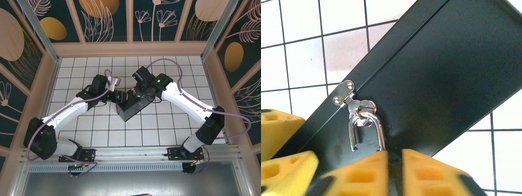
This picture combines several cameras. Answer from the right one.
### Determine the distance from the silver hasp at (344, 93) to the spot at (449, 177).
It comes to 3.5 inches.

### What's the distance from my viewpoint to the spot at (449, 177)?
Roughly 2.4 inches.

### Is the silver hasp at (344, 93) nearer to the camera than the spot at (319, 81), or the other way round?
It's the silver hasp at (344, 93).

